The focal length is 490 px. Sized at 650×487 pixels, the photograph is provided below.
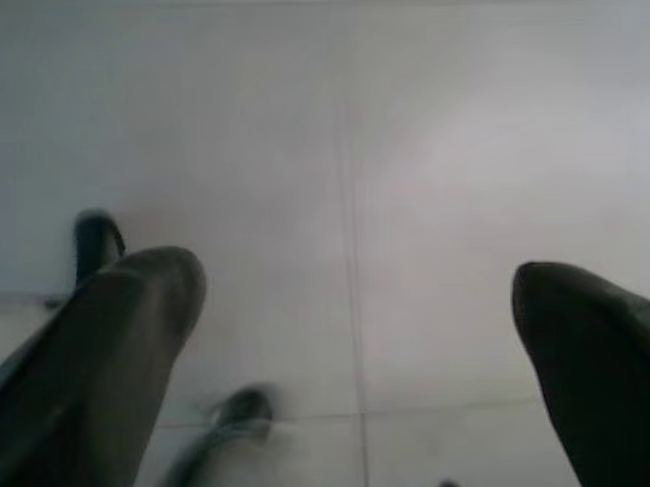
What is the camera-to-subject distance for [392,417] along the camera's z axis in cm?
66.4

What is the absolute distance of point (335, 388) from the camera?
66.2 centimetres

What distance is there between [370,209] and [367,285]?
4.13 inches

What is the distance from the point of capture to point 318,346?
2.178ft

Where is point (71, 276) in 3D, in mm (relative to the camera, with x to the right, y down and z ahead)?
(-336, 44, 638)

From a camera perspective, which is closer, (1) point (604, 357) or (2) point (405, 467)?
(1) point (604, 357)

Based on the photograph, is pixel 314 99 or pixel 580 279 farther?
pixel 314 99

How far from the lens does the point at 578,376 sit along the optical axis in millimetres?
81

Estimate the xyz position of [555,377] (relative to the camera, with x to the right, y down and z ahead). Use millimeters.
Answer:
(41, 24, 89)

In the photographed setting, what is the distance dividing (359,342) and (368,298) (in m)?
0.06

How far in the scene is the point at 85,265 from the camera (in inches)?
24.84

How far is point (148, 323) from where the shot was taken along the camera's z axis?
0.246 feet

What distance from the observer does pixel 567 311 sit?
8.4cm

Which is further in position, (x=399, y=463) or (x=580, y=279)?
(x=399, y=463)

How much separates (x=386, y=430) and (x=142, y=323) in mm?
646

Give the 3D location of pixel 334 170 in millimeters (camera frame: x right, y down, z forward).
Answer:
(13, -101, 678)

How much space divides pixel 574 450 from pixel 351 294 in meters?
0.59

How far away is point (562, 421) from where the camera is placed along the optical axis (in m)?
0.09

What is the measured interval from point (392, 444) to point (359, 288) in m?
0.21

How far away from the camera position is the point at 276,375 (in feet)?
2.15

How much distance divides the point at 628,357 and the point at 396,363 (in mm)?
620
